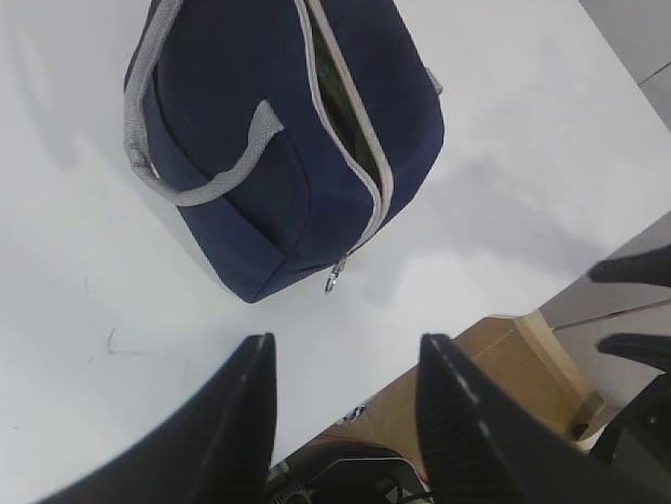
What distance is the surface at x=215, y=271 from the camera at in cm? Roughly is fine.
approx. 47 cm
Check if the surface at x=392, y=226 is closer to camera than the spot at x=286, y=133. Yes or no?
no
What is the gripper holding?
The gripper isn't holding anything.
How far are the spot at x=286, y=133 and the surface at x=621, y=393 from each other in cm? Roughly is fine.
approx. 147 cm
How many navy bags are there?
There is one navy bag.
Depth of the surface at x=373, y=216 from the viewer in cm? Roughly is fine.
approx. 35 cm
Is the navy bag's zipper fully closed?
No, the zipper is open.
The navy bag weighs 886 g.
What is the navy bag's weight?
The navy bag weighs 886 g.
